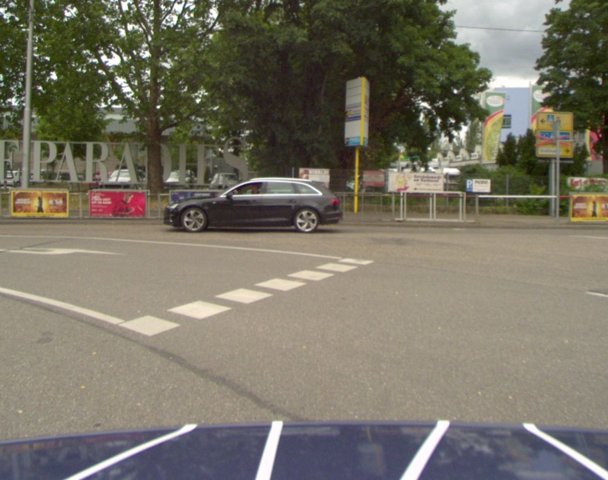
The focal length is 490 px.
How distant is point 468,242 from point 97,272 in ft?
28.0

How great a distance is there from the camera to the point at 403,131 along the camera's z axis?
2013 centimetres

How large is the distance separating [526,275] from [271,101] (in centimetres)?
1370

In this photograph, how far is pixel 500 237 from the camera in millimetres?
13854

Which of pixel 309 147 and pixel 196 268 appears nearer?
pixel 196 268

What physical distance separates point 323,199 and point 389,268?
14.5 feet

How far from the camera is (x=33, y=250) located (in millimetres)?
9646

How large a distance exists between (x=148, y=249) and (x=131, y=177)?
14794mm

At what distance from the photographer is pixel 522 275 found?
818 centimetres

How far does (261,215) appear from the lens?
1223cm

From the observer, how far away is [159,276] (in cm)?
752

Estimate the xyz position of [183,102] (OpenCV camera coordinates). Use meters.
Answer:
(-4.21, -4.76, 16.29)

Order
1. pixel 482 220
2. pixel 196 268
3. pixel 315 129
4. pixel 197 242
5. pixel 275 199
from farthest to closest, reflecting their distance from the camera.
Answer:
1. pixel 315 129
2. pixel 482 220
3. pixel 275 199
4. pixel 197 242
5. pixel 196 268

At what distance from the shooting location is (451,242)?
12163 millimetres

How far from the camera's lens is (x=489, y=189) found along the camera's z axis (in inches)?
787

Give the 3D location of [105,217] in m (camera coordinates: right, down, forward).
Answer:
(-6.63, -0.77, 15.99)

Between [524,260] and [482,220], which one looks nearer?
[524,260]

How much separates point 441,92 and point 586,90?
25.4 feet

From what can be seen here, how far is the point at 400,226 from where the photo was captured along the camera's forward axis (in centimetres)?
1581

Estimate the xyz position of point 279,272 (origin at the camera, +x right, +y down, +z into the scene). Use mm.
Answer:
(-421, 491, 8067)

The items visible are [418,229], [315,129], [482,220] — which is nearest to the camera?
[418,229]

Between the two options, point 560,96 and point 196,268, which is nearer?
point 196,268

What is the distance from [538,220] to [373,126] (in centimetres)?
750
